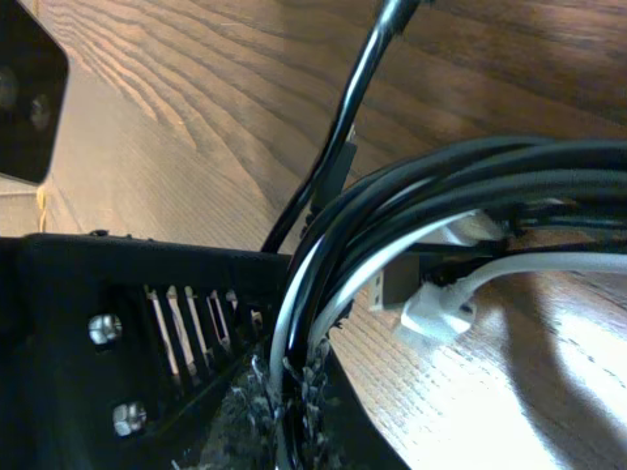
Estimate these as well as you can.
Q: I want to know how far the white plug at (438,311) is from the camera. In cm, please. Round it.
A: approximately 11 cm
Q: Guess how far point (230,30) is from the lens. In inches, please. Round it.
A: approximately 8 in
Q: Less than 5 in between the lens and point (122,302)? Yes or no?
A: yes
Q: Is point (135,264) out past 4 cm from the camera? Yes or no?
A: yes
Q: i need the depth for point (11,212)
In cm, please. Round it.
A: approximately 66 cm
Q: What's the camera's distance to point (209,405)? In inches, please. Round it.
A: approximately 4 in
